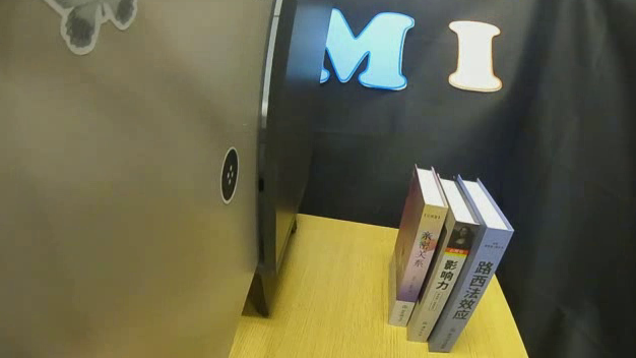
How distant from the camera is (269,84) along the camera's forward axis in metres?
0.30

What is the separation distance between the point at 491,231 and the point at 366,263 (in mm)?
321

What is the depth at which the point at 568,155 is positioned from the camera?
70.2 centimetres

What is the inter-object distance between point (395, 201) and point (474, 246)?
56.3 centimetres

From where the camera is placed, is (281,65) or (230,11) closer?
(230,11)

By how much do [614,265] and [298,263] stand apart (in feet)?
2.47

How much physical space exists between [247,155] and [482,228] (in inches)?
10.09

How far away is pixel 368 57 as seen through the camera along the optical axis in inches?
34.30

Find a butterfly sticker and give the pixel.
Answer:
(89, 8)

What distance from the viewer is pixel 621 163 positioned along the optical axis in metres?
0.55

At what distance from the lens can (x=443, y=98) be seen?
865 millimetres

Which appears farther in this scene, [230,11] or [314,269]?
[314,269]

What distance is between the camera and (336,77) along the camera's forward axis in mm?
874

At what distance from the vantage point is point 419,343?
0.41m

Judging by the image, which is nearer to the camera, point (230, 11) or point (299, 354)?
point (230, 11)

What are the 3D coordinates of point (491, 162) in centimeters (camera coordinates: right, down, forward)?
(50.6, -7.2, 86.6)

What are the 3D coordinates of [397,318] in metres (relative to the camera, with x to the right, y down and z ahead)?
(0.118, 0.237, 0.436)

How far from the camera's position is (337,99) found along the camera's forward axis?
0.88 m

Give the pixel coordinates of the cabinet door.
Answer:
(91, 211)
